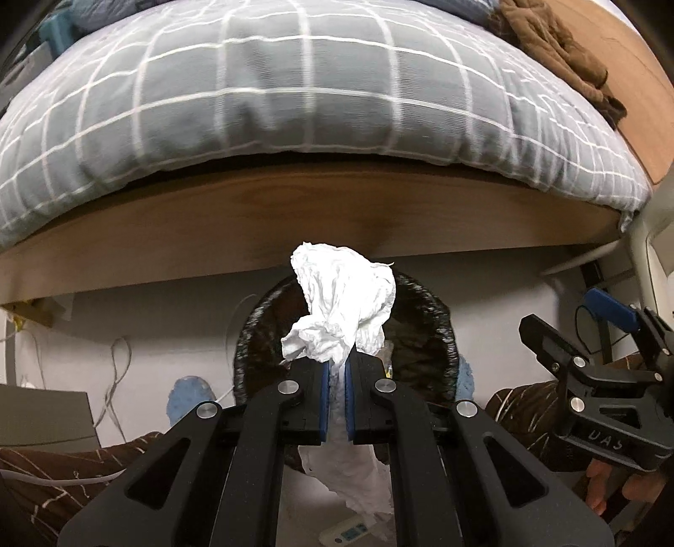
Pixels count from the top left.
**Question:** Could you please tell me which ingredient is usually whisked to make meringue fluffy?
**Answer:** Egg whites

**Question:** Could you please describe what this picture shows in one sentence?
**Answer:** A black gripper holds a crumpled white tissue or cloth over a bin with a black liner, beside a wooden bed with grey checked bedding.

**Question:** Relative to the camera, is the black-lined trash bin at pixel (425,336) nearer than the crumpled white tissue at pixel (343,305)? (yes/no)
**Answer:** no

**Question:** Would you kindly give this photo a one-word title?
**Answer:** Disposal

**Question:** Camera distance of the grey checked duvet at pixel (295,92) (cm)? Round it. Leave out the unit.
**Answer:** 11

